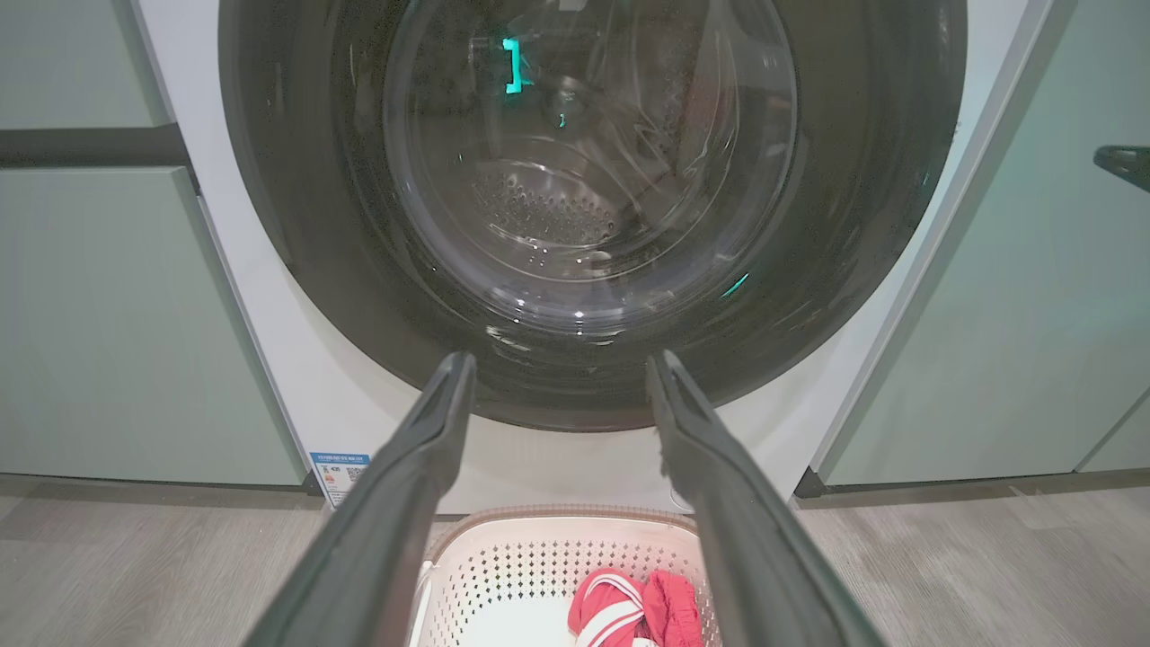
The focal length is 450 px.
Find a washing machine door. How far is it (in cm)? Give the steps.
Position in the image: (854, 224)
Edges: (259, 216), (921, 216)
Size in the image = 921 - 259 = 662 px
Real size: about 47.7 cm
Distance = focal length * real size / size in the image = 450 * 47.7 / 662 = 32.4 cm
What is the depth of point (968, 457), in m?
0.566
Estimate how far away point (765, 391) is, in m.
0.468
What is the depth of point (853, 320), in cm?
42.0
